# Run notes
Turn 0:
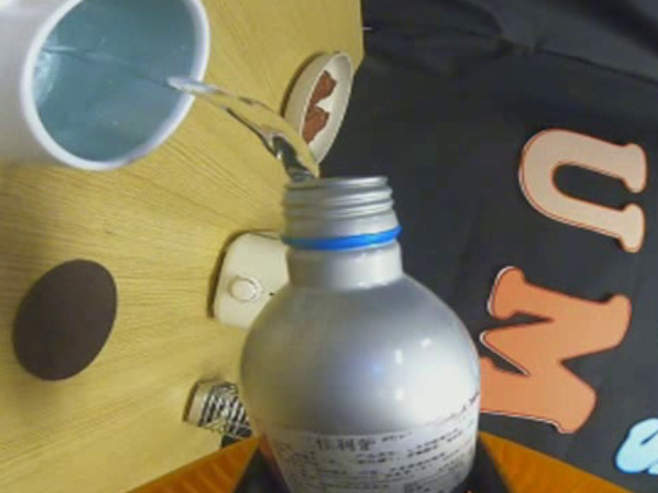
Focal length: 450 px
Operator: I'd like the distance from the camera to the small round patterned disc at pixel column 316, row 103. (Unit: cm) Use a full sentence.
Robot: The small round patterned disc at pixel column 316, row 103 appears at a camera distance of 54.2 cm.
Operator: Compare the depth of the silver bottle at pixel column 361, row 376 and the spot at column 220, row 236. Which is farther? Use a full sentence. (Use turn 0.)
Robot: Of the silver bottle at pixel column 361, row 376 and the spot at column 220, row 236, the one farther from the camera is the spot at column 220, row 236.
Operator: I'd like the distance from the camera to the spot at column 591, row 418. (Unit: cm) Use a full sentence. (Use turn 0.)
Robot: Measured from the camera, the spot at column 591, row 418 is 72.7 cm away.
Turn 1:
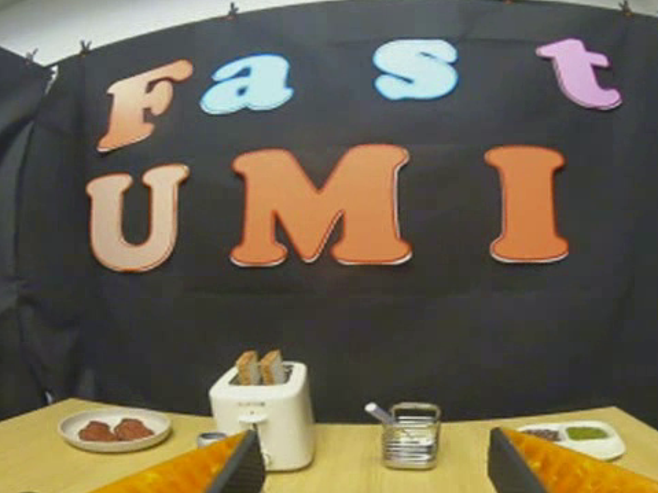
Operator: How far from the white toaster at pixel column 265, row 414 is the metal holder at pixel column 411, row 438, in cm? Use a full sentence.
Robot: The white toaster at pixel column 265, row 414 lies at a distance from the metal holder at pixel column 411, row 438 of about 22.5 cm.
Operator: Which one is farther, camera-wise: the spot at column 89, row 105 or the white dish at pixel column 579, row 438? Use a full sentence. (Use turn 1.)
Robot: As for the spot at column 89, row 105 and the white dish at pixel column 579, row 438, the farther away is the spot at column 89, row 105.
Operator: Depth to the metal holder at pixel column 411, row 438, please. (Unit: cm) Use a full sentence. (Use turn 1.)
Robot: The metal holder at pixel column 411, row 438 appears at a camera distance of 61.3 cm.
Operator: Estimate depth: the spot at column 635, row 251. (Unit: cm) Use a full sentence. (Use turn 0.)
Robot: The image puts the spot at column 635, row 251 at a depth of 76.7 cm.
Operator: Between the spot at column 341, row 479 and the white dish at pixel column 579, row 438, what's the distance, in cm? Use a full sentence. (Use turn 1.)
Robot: Measured point to point, the spot at column 341, row 479 and the white dish at pixel column 579, row 438 are 41.1 cm apart.
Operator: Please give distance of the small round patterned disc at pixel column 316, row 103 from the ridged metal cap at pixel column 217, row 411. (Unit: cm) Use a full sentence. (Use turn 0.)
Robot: From the small round patterned disc at pixel column 316, row 103 to the ridged metal cap at pixel column 217, row 411 it is 44.2 cm.
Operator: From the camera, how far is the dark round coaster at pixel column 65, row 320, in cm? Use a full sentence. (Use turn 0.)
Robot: Relative to the camera, the dark round coaster at pixel column 65, row 320 sits at a depth of 24.5 cm.
